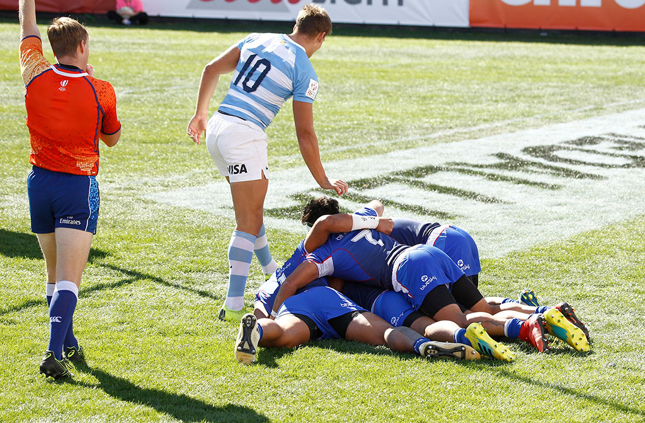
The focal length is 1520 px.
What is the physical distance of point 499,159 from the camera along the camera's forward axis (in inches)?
757

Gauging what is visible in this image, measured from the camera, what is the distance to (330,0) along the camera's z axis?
5156cm

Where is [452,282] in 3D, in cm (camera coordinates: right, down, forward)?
(77, 42, 895)

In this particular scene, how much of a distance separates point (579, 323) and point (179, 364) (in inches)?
89.3

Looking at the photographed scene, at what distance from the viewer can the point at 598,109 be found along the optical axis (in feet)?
85.3

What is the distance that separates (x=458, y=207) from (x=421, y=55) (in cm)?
2518

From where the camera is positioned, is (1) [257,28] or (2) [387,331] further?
(1) [257,28]

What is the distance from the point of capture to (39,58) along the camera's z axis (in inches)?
296

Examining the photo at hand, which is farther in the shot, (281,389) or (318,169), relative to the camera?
(318,169)

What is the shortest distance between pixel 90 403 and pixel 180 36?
3951 cm

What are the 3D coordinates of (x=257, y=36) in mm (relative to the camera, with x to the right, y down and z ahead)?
(-415, -1124, 9750)

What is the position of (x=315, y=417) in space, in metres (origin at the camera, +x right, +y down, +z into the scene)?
(-0.03, 0.94, 6.90)

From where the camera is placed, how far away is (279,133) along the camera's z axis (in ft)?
71.4

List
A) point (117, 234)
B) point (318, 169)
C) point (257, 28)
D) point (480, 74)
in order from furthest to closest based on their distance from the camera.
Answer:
point (257, 28)
point (480, 74)
point (117, 234)
point (318, 169)

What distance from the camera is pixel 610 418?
6840 millimetres

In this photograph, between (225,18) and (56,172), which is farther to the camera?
(225,18)

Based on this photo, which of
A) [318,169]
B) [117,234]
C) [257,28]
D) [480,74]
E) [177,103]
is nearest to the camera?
[318,169]

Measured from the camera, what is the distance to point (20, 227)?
43.2 feet

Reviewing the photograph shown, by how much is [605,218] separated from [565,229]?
88 centimetres

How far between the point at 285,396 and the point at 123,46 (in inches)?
1331

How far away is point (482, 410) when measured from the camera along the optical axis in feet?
22.9

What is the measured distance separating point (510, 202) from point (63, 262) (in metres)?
8.40

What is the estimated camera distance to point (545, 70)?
3487 cm
